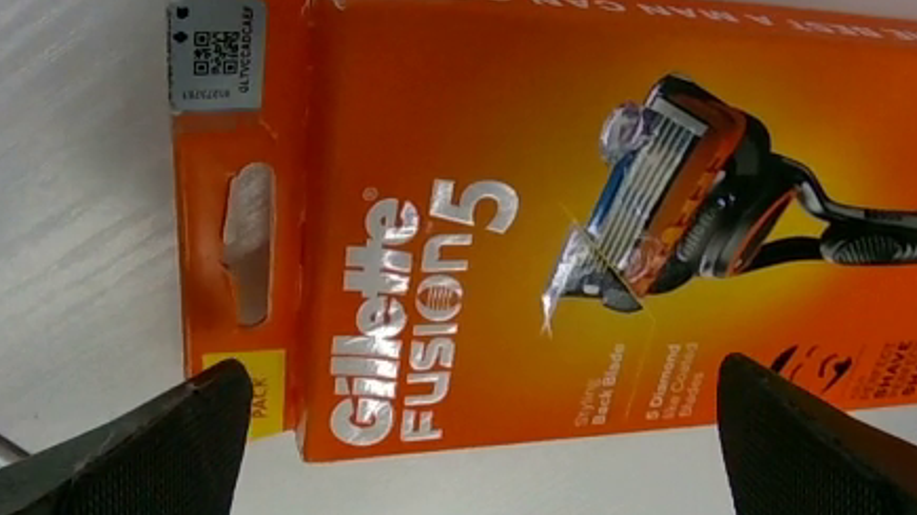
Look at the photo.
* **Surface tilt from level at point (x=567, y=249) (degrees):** 0
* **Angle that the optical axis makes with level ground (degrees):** 54
